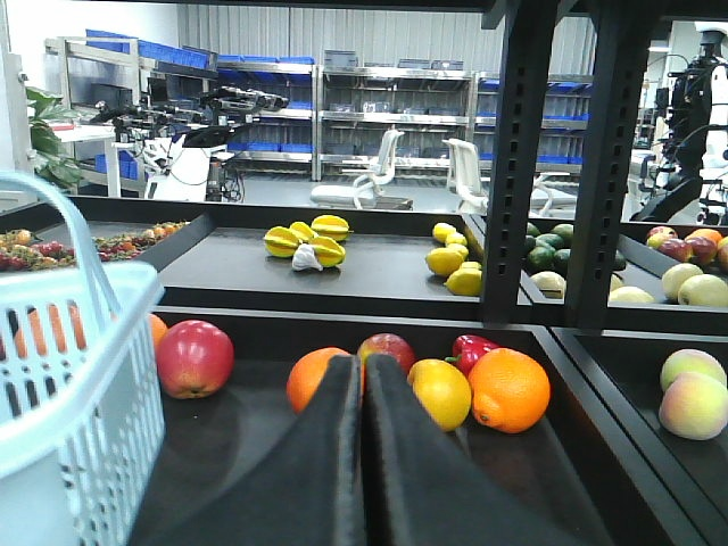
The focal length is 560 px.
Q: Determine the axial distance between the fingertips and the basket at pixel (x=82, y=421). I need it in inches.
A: Approx. 6.4in
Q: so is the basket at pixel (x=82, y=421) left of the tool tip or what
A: Yep
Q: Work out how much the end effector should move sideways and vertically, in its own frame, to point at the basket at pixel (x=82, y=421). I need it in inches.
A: 6.2in left and 5.1in down
